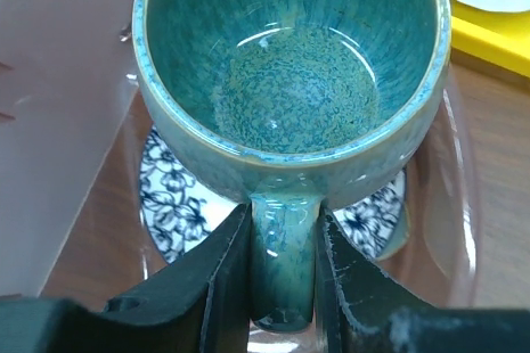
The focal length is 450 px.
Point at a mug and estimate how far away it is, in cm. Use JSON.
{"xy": [293, 16], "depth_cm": 17.5}
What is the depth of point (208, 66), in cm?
16.6
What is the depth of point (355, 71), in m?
0.17
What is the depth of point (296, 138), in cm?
16.9
